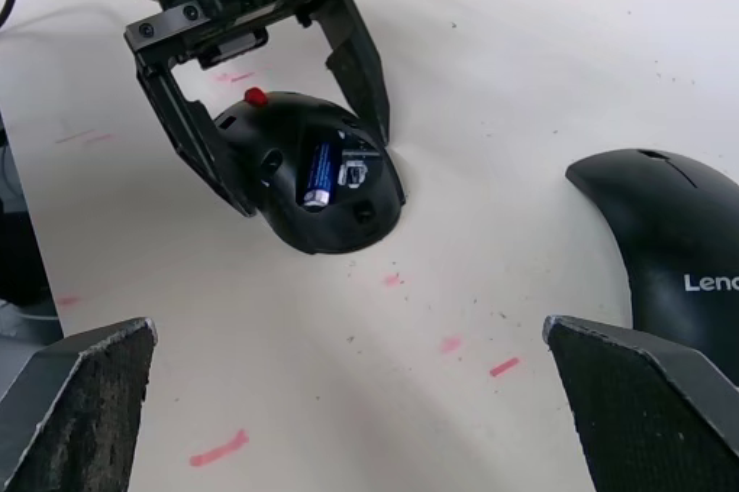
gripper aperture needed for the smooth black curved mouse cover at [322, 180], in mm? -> 62 mm
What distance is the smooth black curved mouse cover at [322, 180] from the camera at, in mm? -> 231 mm
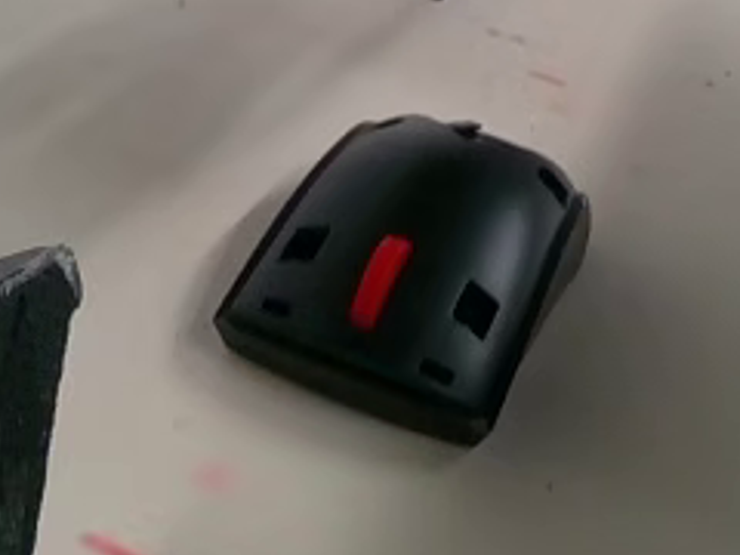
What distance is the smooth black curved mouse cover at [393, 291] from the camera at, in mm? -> 227 mm
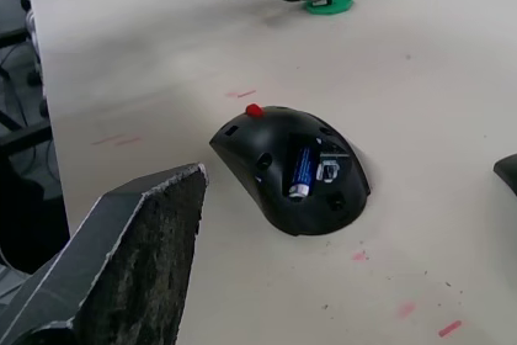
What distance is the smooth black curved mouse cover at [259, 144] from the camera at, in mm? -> 267 mm
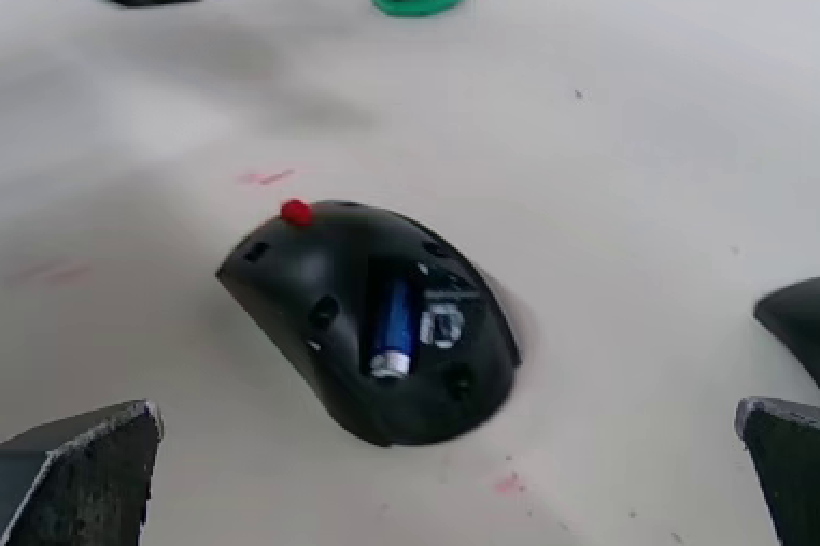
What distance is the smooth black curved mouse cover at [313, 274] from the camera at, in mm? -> 250 mm
